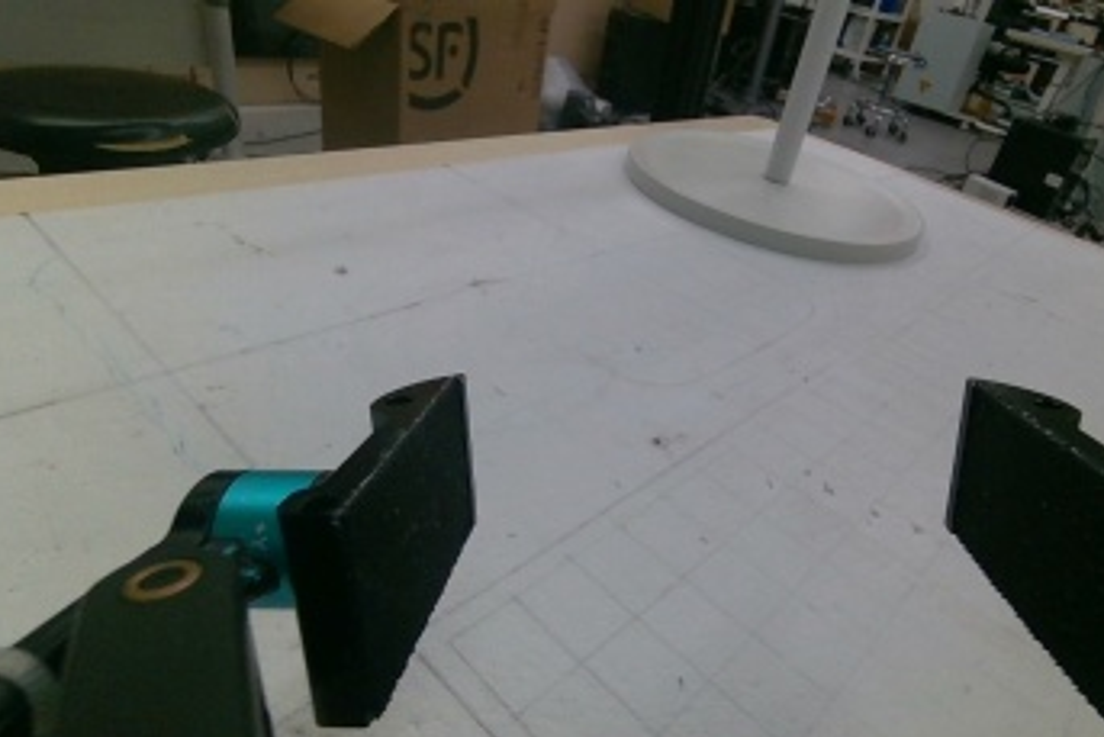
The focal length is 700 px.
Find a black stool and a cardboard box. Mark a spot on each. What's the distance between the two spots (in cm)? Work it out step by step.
Black stool: at (88, 120), depth: about 87.5 cm
Cardboard box: at (432, 62), depth: about 165.0 cm
Offset across the image: about 47.7 cm
Depth offset = 165.0 - 87.5 = 77.5 cm
Total distance = sqrt(offset across the image^2 + depth offset^2) = sqrt(47.7^2 + 77.5^2) = 91.0 cm
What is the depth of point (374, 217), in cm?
33.9
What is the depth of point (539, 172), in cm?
44.6
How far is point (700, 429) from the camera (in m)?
0.248
